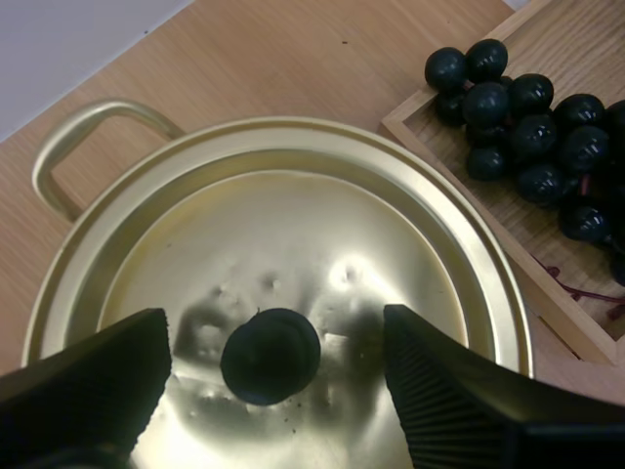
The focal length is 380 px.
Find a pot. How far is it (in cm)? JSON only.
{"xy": [311, 217], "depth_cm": 14.0}
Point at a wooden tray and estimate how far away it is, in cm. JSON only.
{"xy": [569, 41], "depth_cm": 21.9}
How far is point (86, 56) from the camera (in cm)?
23.6
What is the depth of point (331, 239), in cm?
13.7
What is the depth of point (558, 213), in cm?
18.0
